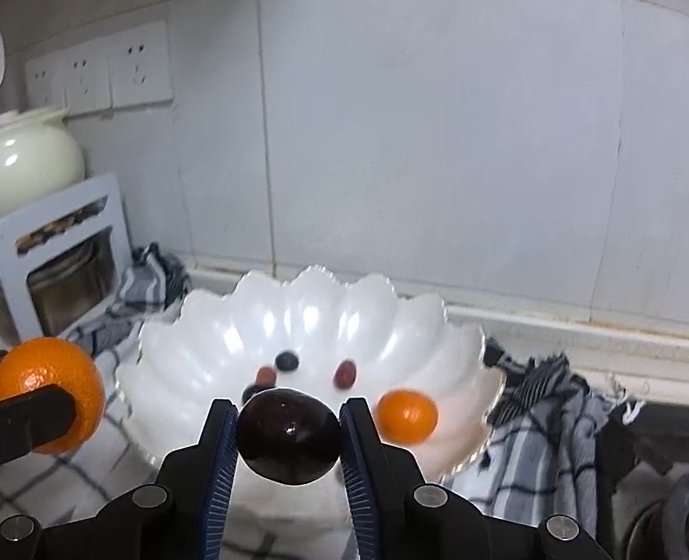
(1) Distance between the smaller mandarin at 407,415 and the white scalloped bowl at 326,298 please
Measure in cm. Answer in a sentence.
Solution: A string stretched from the smaller mandarin at 407,415 to the white scalloped bowl at 326,298 would measure 16.4 centimetres.
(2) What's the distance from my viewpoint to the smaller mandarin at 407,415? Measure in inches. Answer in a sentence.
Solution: The distance between the lens and the smaller mandarin at 407,415 is 12.1 inches.
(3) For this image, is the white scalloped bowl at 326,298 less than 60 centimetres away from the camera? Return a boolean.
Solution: true
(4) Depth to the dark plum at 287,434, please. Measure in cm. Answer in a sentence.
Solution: The camera sees the dark plum at 287,434 at a depth of 10.7 centimetres.
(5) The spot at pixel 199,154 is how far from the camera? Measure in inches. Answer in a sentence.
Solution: The spot at pixel 199,154 sits 17.7 inches from the camera.
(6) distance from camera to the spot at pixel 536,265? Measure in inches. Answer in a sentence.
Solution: The distance from the camera to the spot at pixel 536,265 is 15.9 inches.
